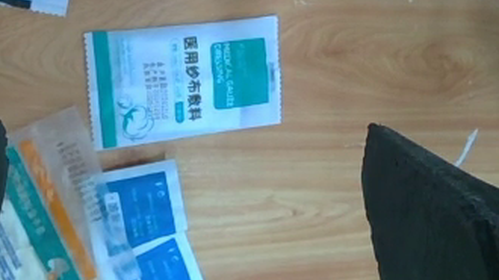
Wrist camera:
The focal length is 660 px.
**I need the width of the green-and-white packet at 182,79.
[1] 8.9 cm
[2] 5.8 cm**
2

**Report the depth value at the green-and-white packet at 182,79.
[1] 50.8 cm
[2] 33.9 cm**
2

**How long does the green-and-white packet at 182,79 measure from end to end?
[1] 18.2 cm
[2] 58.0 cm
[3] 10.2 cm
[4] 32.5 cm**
3

